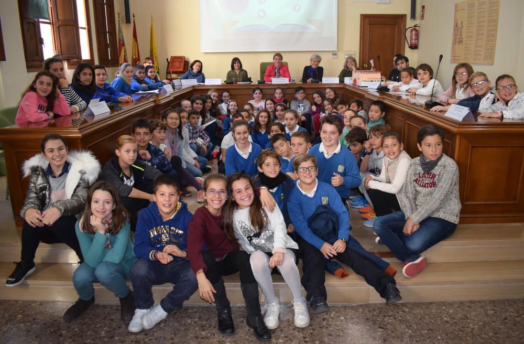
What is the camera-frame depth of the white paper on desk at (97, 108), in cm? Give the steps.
Edge pixels: (84, 113), (110, 110)
Actual size across the line of sight ≈ 19.3 cm
Size in pixels = √((110 − 84)² + (113 − 110)²) = 26 px
Focal length ≈ 430 px
Depth = focal length × actual size / size in pixels = 430 × 19.3 / 26 = 319.2 cm
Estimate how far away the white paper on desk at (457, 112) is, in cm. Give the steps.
Edge pixels: (445, 112), (474, 120)
Actual size across the line of sight ≈ 19.4 cm
Size in pixels = √((474 − 445)² + (120 − 112)²) = 30 px
Depth = focal length × actual size / size in pixels = 430 × 19.4 / 30 = 278.1 cm
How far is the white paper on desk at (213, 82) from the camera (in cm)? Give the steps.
Edge pixels: (204, 82), (222, 82)
Actual size across the line of sight ≈ 28.5 cm
Size in pixels = 222 − 204 = 18 px
Depth = focal length × actual size / size in pixels = 430 × 28.5 / 18 = 680.8 cm
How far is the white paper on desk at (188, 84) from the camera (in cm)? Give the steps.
Edge pixels: (181, 85), (197, 82)
Actual size across the line of sight ≈ 26.3 cm
Size in pixels = √((197 − 181)² + (85 − 82)²) = 16 px
Depth = focal length × actual size / size in pixels = 430 × 26.3 / 16 = 706.8 cm
